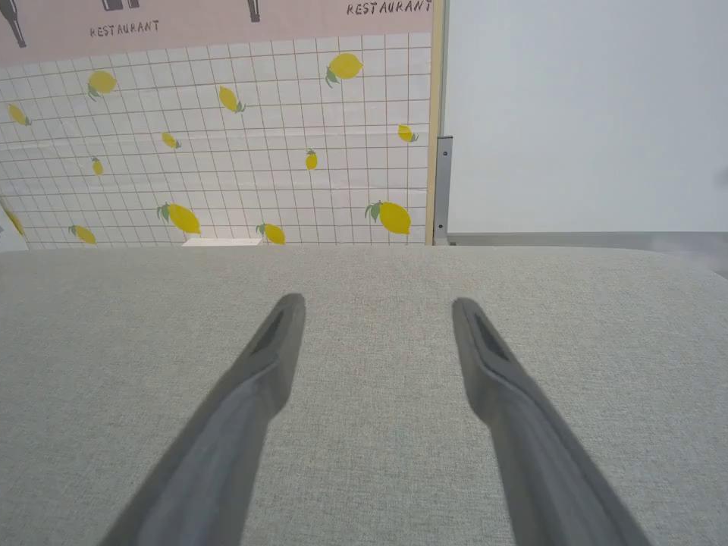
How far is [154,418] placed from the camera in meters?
0.255

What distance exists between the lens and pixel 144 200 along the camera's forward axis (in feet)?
3.379

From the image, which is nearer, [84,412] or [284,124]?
[84,412]

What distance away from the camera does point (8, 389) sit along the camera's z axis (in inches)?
11.15

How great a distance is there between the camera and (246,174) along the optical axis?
0.962 meters

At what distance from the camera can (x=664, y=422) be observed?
23.7 centimetres

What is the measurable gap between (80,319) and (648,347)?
509 mm

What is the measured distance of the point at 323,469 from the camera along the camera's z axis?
8.66 inches

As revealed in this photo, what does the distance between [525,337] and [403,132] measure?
0.684 m

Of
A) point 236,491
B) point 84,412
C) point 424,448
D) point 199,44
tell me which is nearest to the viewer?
point 236,491

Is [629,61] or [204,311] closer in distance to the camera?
[204,311]

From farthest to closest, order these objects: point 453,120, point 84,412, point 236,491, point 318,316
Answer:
point 453,120
point 318,316
point 84,412
point 236,491

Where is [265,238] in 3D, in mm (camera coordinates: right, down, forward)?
(-273, -97, 1054)

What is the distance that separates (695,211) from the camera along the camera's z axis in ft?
3.511

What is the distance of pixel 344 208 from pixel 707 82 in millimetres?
974

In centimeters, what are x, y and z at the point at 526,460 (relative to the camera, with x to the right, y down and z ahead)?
(2.9, 3.3, 6.5)

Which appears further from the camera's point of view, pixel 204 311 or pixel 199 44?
pixel 199 44

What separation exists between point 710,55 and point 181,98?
4.249 ft

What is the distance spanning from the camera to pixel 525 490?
64 millimetres

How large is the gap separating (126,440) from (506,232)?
1.123 meters

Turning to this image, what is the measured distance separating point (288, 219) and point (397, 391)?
818mm

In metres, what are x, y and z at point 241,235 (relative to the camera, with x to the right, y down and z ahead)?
(-0.343, -0.106, 1.056)

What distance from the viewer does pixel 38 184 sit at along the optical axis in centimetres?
103.3
